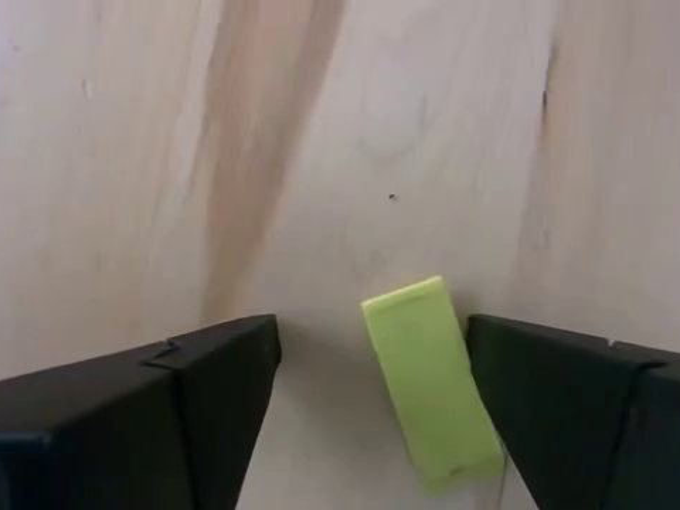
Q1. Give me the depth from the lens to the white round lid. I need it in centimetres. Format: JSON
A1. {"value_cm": null}

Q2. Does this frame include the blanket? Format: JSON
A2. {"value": false}

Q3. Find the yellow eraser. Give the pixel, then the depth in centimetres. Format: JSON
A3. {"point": [429, 376], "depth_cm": 10.6}

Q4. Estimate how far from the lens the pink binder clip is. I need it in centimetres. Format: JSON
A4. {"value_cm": null}

